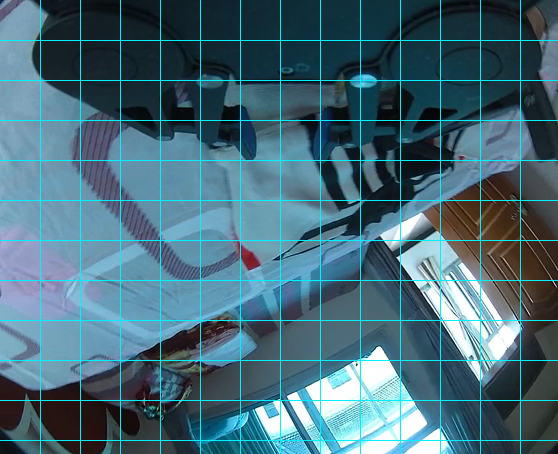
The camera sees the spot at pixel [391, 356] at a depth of 1.60 m.
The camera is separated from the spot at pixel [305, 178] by 0.29 m.
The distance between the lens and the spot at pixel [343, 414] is 1.46 m.
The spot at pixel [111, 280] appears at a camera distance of 0.26 m.
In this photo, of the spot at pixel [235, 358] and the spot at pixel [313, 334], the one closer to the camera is the spot at pixel [235, 358].
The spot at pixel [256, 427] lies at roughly 2.22 m from the camera.
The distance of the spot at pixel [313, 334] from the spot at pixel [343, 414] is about 0.69 m.
